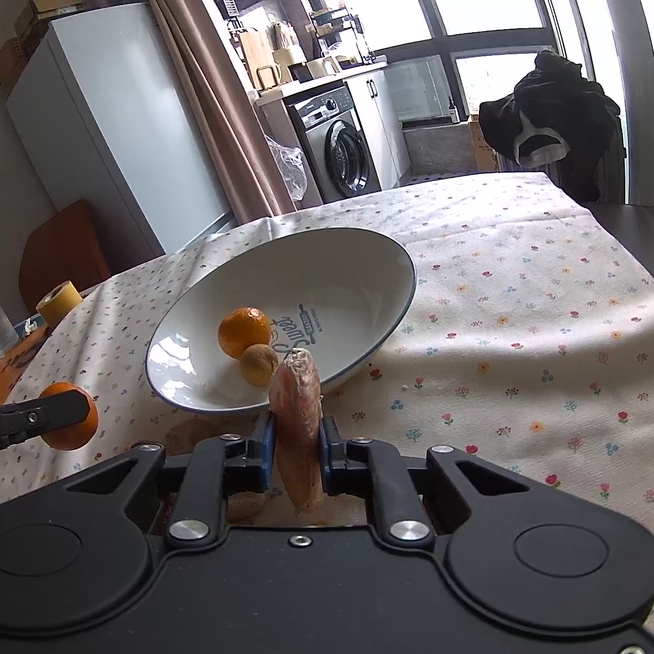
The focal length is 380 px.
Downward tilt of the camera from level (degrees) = 36
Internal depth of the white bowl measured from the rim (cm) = 3.3
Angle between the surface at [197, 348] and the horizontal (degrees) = 32
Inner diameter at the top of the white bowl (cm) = 19.3
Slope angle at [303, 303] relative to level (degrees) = 3
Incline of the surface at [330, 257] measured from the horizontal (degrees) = 36
